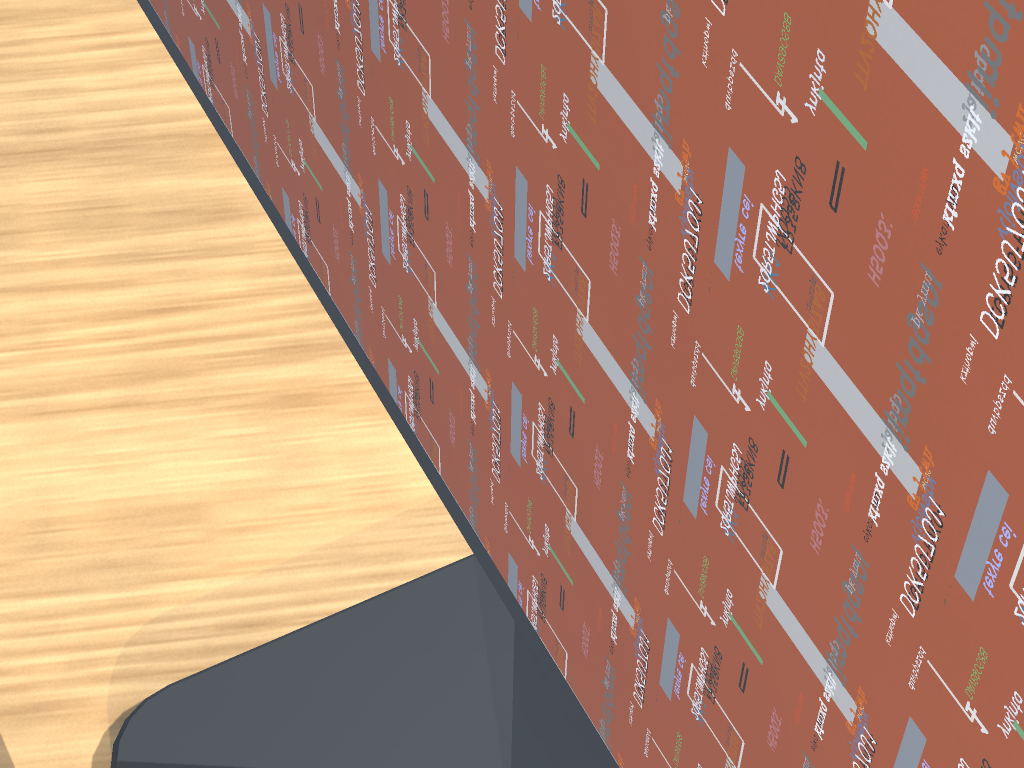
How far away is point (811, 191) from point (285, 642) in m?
0.380

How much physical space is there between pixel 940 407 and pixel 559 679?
208 mm

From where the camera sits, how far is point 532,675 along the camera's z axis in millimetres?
504

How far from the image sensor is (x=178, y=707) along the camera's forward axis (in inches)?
23.72

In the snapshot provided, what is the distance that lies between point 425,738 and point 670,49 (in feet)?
1.138

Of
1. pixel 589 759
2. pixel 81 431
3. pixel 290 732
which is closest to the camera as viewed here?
pixel 589 759

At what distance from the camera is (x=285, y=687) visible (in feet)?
1.991

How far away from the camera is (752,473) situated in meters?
0.312

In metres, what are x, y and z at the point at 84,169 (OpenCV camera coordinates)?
(-0.146, -0.073, 0.741)

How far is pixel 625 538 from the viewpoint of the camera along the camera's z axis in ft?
1.228

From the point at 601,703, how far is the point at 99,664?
24.0 cm

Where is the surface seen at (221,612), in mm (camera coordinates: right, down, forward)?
(-85, 67, 633)

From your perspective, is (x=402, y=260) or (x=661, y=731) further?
(x=402, y=260)

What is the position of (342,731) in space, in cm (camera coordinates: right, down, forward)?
(-4.7, 9.6, 59.8)

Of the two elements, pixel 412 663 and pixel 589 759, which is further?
pixel 412 663

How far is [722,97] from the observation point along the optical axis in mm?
275

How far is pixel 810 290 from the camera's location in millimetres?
273

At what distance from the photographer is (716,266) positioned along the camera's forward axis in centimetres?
29.6

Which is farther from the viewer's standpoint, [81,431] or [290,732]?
[81,431]

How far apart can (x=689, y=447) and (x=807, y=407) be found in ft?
0.152

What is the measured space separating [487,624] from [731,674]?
27.3 cm

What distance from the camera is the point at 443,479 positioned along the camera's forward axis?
0.472 metres

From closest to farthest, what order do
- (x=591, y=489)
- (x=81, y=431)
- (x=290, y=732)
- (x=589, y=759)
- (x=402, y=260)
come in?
(x=591, y=489)
(x=402, y=260)
(x=589, y=759)
(x=290, y=732)
(x=81, y=431)
